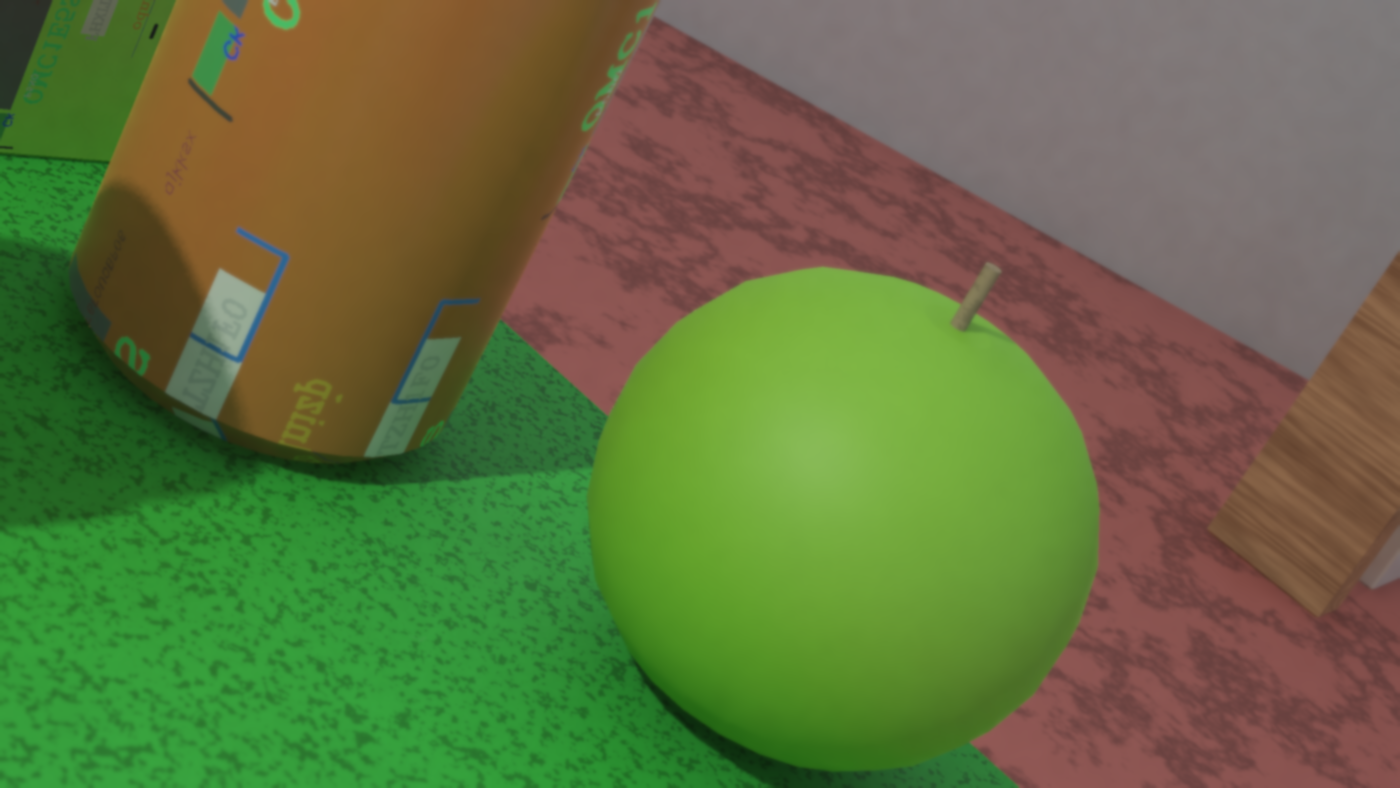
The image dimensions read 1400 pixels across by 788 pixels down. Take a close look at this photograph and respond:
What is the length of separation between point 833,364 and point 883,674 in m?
0.042

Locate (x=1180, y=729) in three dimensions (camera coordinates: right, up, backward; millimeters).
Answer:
(465, -325, -2203)

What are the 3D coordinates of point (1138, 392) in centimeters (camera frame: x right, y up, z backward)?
(57.4, 0.2, -298.0)

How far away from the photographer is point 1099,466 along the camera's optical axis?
269.0 cm

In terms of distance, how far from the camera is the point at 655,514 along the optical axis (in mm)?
310

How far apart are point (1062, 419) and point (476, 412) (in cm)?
11.0

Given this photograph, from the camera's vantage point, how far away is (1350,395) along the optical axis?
2561 mm

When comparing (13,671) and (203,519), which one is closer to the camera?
(13,671)

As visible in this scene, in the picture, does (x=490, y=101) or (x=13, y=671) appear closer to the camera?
(x=13, y=671)

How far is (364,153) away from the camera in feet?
1.033

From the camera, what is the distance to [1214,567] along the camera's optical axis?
2594mm

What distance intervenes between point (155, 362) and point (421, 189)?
49 millimetres

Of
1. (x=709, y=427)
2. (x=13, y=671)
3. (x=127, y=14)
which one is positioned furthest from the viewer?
(x=127, y=14)

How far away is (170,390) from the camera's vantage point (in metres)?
0.333

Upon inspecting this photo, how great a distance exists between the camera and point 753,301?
0.322 m

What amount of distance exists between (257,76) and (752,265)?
2400 millimetres

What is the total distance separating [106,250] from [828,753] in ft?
0.423

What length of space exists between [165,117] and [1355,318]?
2.368 meters

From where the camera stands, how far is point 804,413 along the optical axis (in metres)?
0.303

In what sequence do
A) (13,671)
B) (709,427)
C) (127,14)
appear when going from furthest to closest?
(127,14), (709,427), (13,671)

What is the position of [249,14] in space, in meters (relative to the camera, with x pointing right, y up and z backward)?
(-0.062, 0.052, -0.314)

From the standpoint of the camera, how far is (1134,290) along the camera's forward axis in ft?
11.012
